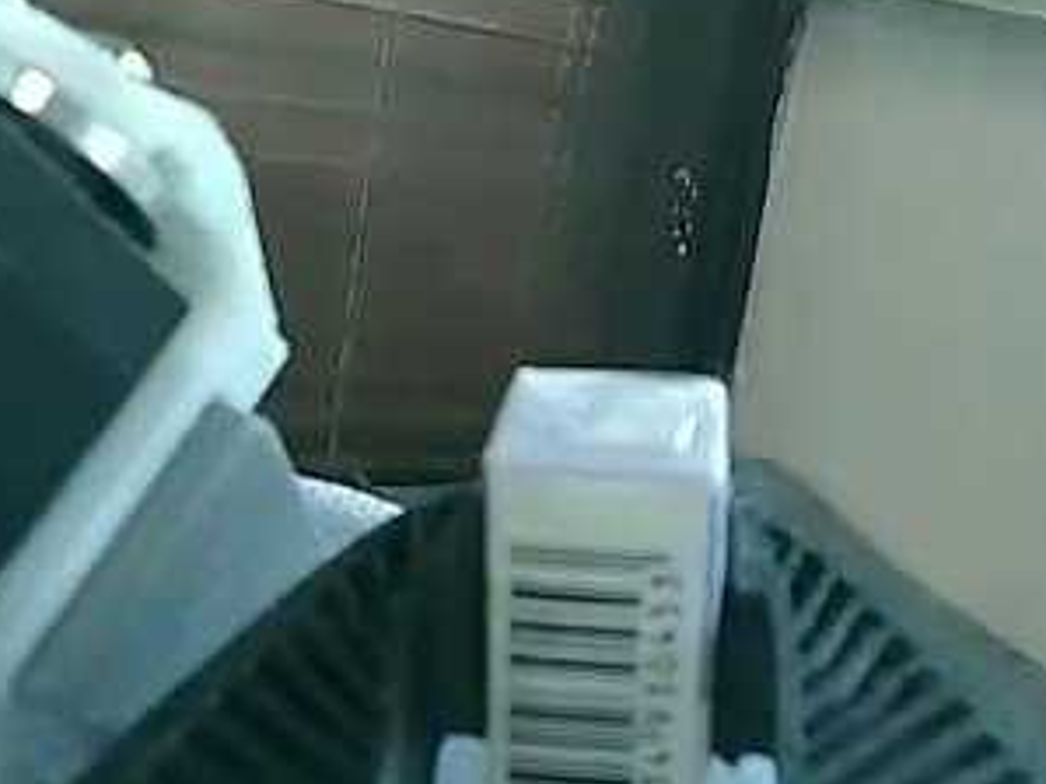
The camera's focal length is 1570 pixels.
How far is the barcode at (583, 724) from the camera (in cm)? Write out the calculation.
True size ≈ 1.1 cm
Edge pixels: (505, 718), (647, 730)
Size in the image = √((647 − 505)² + (730 − 718)²) = 143 px
Depth = focal length × true size / size in the image = 1570 × 1.1 / 143 = 12.1 cm
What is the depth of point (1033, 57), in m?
0.606
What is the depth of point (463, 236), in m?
0.715
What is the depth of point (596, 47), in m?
0.728
